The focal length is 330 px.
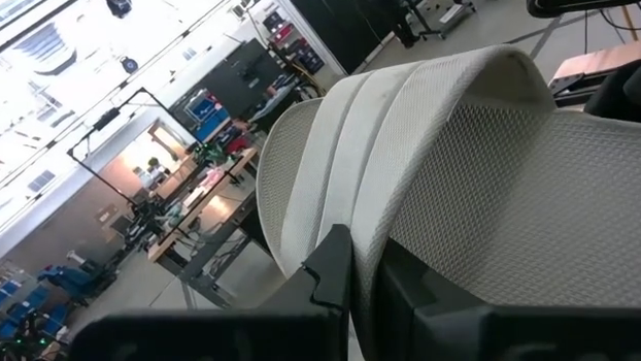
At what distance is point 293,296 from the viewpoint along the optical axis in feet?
0.203

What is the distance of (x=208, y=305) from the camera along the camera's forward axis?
9.845ft

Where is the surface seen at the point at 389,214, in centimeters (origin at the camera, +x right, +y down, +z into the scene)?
(1.7, 0.8, 8.3)

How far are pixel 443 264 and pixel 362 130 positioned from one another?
0.232 feet

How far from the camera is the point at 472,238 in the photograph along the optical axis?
0.138 m

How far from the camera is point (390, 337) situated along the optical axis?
70 mm

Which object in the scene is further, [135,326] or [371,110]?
[371,110]

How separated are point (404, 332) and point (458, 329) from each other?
0.068 feet

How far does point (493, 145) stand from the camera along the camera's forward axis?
0.139m

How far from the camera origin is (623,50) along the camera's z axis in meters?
0.671

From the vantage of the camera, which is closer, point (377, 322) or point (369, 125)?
point (377, 322)

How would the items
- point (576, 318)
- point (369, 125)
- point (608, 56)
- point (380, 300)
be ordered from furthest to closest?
point (608, 56), point (369, 125), point (380, 300), point (576, 318)

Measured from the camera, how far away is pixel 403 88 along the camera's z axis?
10.1 centimetres

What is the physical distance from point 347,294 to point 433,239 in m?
0.083

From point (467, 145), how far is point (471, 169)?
10mm

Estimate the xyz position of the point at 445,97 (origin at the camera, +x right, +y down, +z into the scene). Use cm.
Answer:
(3.2, -2.1, 8.5)

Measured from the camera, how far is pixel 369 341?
0.083 m

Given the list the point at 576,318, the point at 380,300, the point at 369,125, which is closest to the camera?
the point at 576,318

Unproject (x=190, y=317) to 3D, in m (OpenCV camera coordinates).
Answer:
(-0.014, 0.014, 0.035)

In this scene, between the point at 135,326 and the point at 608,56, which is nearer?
the point at 135,326

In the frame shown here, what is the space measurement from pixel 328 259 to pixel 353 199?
26mm

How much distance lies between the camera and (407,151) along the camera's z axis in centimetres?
8.6
